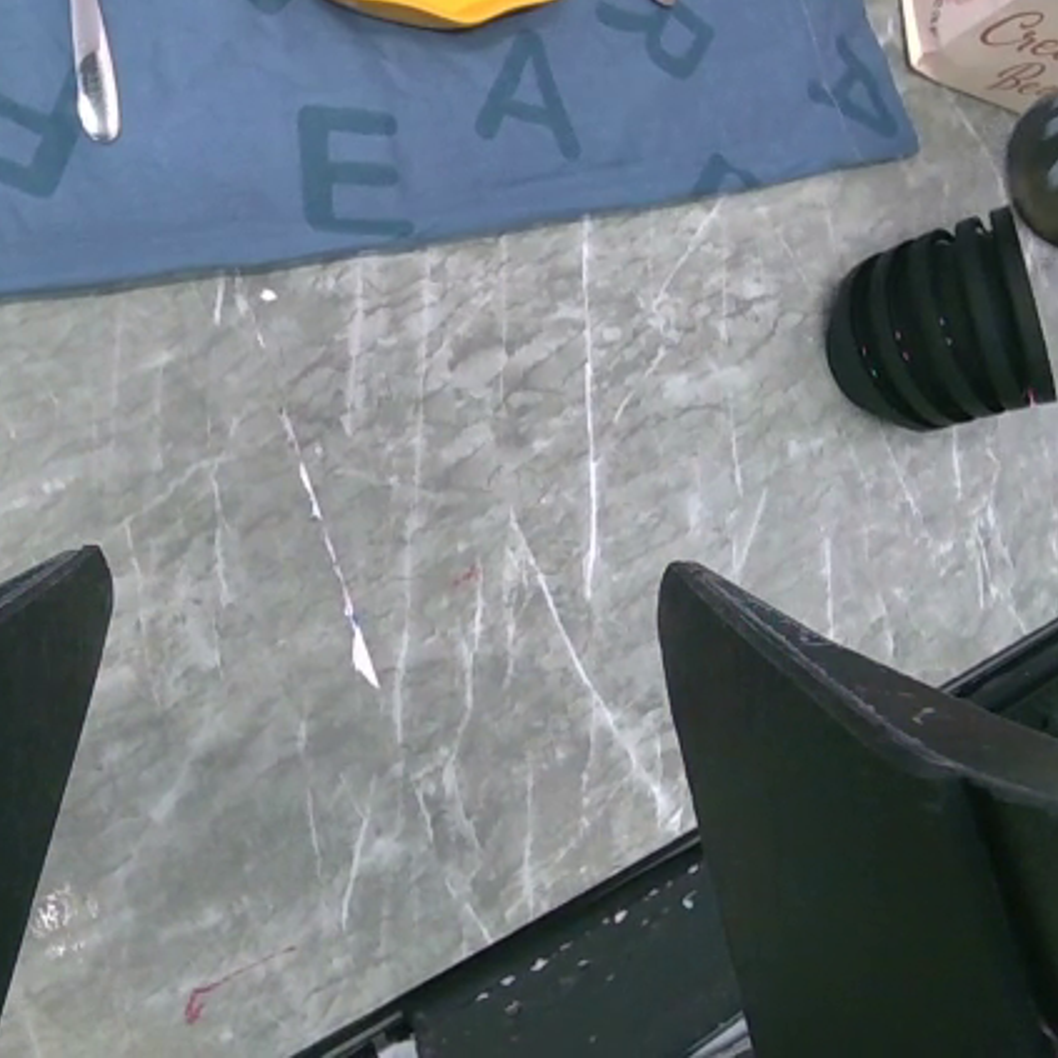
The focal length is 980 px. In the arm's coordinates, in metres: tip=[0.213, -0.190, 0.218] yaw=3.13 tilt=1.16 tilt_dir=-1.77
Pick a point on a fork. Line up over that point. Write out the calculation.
Fork: pixel (91, 51)
Where the gripper would land: (163, 647)
Offset right in the image ≈ -0.043 m
Offset up in the image ≈ 0.212 m
Image right, in the arm's axes = (cos(yaw), sin(yaw)) = (cos(3.13), sin(3.13)) = (-1.000, 0.012)
Image up, in the arm's axes = (-sin(yaw), cos(yaw)) = (-0.012, -1.000)
Move = offset right * image right + offset up * image up = -0.043 * (-1.000, 0.012) + 0.212 * (-0.012, -1.000) = (0.040, -0.213) m
Target = tip + move = (0.213, -0.190) + (0.040, -0.213) = (0.253, -0.403) m
Distance to move = sqrt(0.040^2 + (-0.213)^2) = 0.217 m
Lined up to begin with (within 0.02 m)? 0.217 >= 0.02, so no
